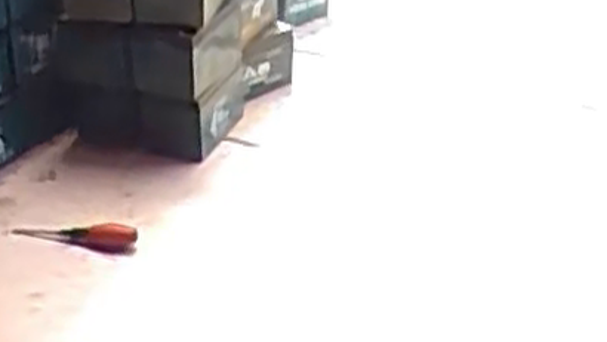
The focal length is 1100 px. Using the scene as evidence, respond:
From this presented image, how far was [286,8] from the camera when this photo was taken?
6.634 ft

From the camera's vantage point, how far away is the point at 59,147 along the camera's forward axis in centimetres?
151.7

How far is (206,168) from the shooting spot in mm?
1471

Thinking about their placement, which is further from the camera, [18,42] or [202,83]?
[202,83]

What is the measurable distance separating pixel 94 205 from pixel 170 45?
0.230 meters

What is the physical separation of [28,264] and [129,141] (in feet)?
0.992

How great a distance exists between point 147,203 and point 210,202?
9.0 cm

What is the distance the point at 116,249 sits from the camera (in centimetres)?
133.5

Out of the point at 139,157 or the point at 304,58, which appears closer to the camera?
the point at 139,157

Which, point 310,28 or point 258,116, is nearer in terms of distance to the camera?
point 258,116

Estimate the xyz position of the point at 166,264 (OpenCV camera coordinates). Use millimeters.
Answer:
(-169, 115, 1348)

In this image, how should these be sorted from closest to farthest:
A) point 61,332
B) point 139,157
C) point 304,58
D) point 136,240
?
point 61,332
point 136,240
point 139,157
point 304,58

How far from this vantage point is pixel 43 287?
126.0 cm

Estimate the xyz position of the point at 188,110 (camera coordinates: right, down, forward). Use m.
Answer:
(-0.154, -0.081, 1.465)

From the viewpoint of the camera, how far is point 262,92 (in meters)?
1.669

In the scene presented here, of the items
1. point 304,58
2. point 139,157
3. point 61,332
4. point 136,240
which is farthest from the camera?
point 304,58

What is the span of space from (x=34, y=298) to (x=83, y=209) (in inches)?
7.71

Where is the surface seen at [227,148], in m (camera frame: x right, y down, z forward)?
(-0.106, -0.031, 1.514)

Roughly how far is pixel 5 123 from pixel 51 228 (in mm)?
173

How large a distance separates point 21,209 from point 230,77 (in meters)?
0.389

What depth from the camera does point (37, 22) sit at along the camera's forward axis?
4.946 ft

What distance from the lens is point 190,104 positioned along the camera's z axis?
1.456 m

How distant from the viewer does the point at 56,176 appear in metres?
1.462
